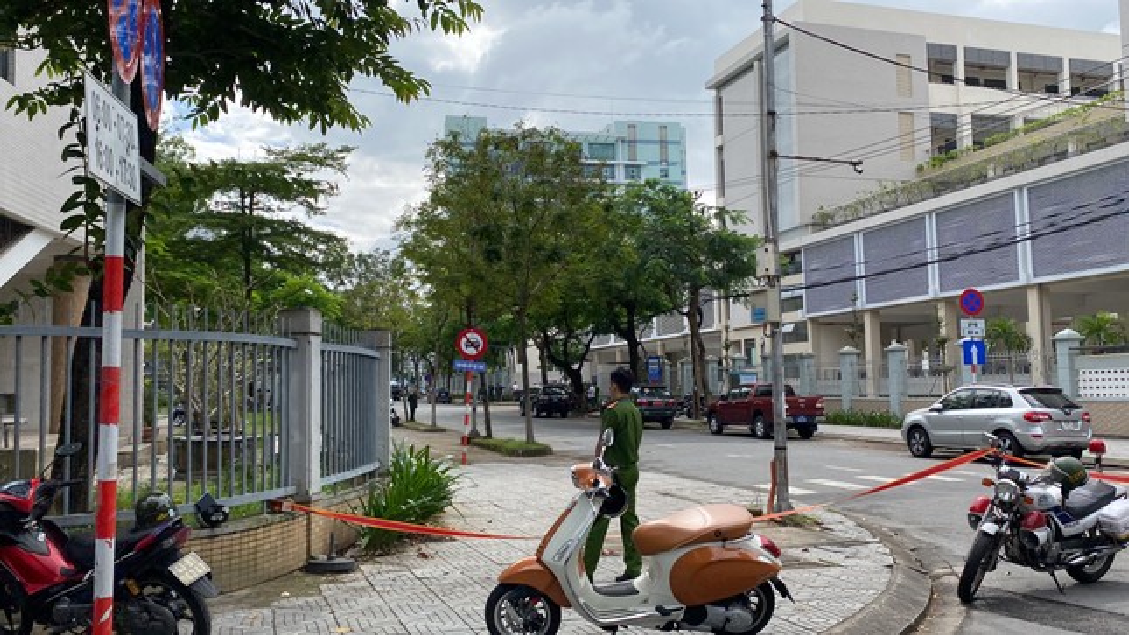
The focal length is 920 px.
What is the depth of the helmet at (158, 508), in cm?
533.6
